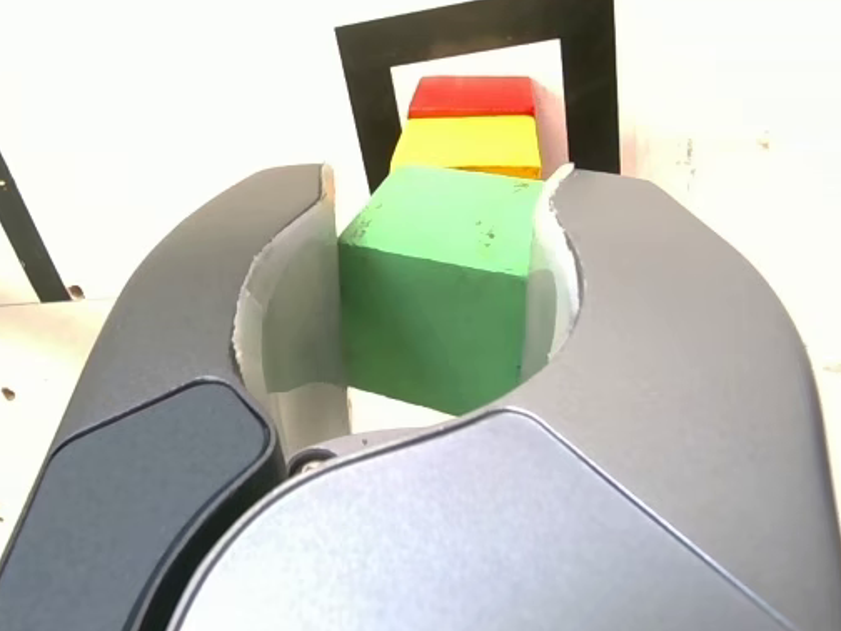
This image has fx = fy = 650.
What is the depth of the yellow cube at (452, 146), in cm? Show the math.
Real span ≈ 4.1 cm
Edge pixels: (397, 146), (538, 146)
Span in pixels = 538 − 397 = 141 px
Depth = focal length × real span / span in pixels = 650 × 4.1 / 141 = 18.9 cm
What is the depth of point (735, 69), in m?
0.22
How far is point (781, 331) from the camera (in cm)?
6.9
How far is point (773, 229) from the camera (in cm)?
24.2
